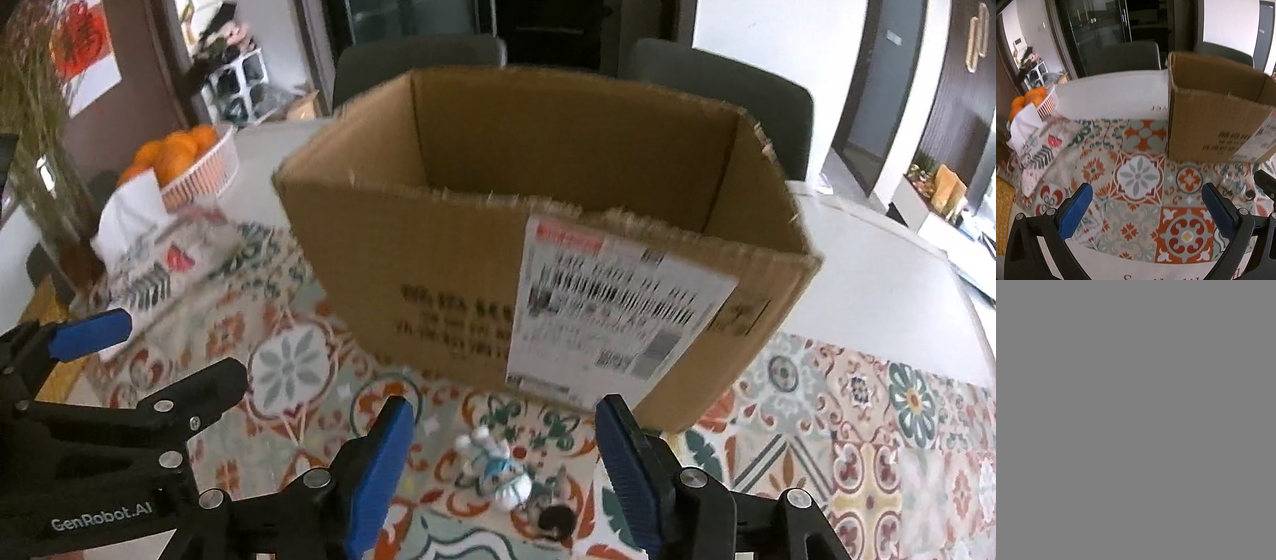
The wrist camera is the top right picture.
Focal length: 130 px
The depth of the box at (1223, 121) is 13.2 cm.
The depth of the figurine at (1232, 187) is 18.3 cm.
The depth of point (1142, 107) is 34.6 cm.
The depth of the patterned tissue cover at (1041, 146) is 24.3 cm.
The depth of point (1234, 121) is 12.8 cm.
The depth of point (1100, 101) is 39.5 cm.
